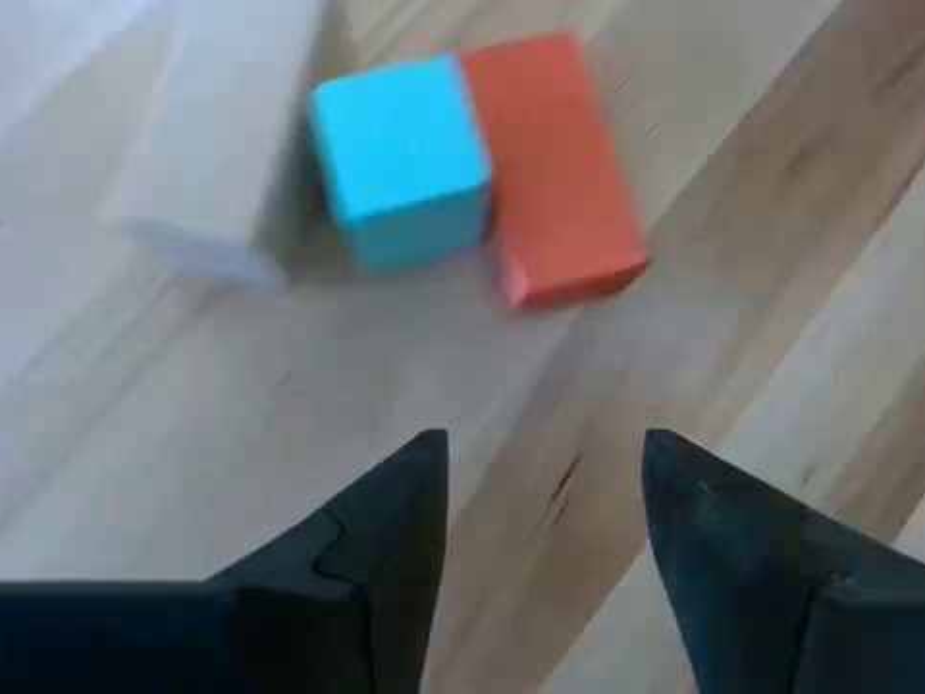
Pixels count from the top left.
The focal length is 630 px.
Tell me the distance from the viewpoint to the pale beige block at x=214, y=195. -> 4.6 in
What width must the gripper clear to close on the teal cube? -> 1.2 in
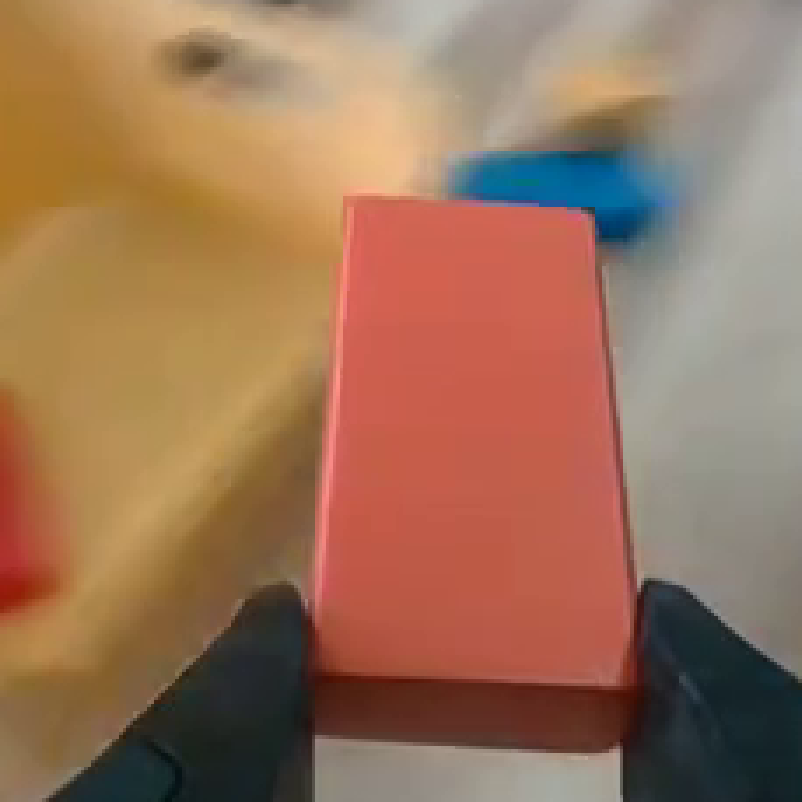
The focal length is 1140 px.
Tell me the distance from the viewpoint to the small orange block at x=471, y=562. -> 4.1 in
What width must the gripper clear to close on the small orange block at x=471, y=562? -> 1.1 in
